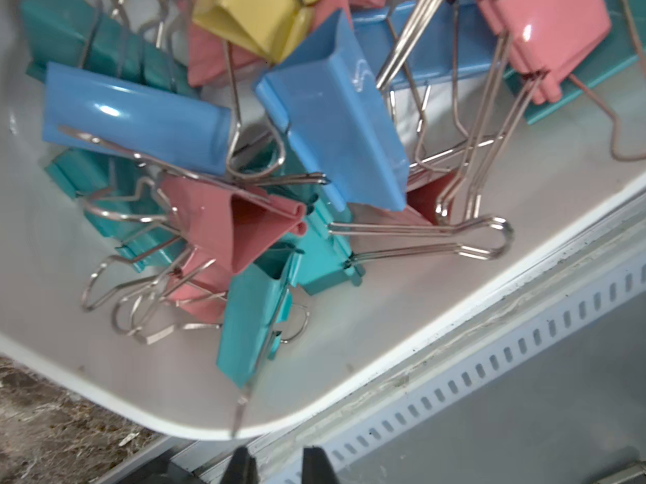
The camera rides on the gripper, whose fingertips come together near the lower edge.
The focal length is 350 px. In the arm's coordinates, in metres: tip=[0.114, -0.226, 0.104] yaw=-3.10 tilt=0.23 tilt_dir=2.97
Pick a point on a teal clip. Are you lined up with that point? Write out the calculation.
Teal clip: at (253, 313)
Spot straight below the gripper: (253, 350)
Gap right in the image ≈ 0.002 m
Gap up in the image ≈ 0.013 m
Image right, in the arm's axes = (cos(yaw), sin(yaw)) = (cos(-3.10), sin(-3.10)) = (-0.999, -0.042)
Image up, in the arm's axes = (-sin(yaw), cos(yaw)) = (0.042, -0.999)
Move = gap right × image right + gap up × image up = 0.002 × (-0.999, -0.042) + 0.013 × (0.042, -0.999) = (-0.001, -0.013) m
Target = tip + move = (0.114, -0.226) + (-0.001, -0.013) = (0.113, -0.239) m
Distance to move = √((-0.001)² + (-0.013)²) = 0.013 m
Lined up (within 0.02 m)? 0.013 < 0.02, so yes
